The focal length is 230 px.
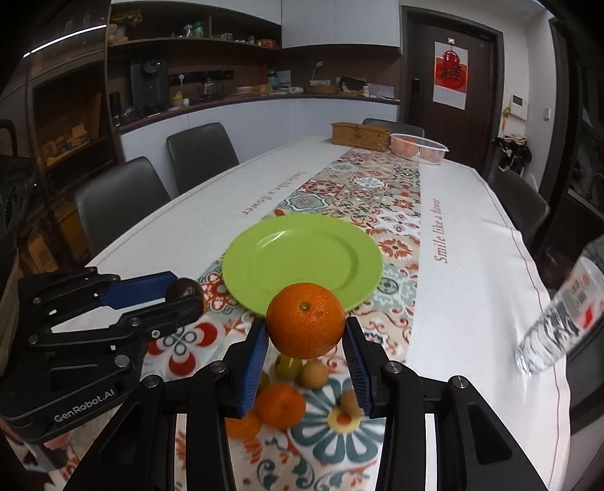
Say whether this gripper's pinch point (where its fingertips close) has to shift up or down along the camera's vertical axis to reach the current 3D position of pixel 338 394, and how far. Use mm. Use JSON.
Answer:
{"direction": "down", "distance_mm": 91}

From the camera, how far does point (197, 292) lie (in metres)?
0.138

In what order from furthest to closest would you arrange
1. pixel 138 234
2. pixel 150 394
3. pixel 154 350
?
pixel 138 234
pixel 154 350
pixel 150 394

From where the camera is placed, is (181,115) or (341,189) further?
(181,115)

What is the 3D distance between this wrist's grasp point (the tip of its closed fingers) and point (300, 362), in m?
0.093

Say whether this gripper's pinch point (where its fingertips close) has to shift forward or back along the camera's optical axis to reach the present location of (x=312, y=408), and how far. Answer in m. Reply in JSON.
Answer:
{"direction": "forward", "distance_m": 0.054}

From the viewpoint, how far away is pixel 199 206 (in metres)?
0.504

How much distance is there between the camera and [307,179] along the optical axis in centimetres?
60.5

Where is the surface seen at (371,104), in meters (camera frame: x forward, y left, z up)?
(1.532, -0.536, 1.269)

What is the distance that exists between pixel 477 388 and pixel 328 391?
171 millimetres

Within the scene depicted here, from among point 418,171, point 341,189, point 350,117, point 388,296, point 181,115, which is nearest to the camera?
point 388,296

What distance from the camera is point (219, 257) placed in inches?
13.94

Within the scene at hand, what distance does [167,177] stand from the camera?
0.939 metres

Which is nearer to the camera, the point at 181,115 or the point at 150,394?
the point at 150,394

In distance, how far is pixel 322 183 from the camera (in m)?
0.578

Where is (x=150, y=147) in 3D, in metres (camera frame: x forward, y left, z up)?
(0.798, 0.711, 0.517)

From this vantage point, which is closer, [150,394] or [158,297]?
[150,394]

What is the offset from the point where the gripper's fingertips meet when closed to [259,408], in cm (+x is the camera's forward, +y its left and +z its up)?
(3.1, 3.9, -8.5)

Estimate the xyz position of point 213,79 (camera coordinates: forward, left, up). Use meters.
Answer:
(1.296, 0.719, 1.401)

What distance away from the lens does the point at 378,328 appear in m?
0.251

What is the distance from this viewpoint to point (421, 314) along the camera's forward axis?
26.3cm

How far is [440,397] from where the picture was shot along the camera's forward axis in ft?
0.204

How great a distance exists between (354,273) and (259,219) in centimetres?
22.6

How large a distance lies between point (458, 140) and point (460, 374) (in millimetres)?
2401

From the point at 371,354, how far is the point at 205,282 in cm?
28.3

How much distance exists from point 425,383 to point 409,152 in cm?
94.6

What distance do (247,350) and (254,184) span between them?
22.31 inches
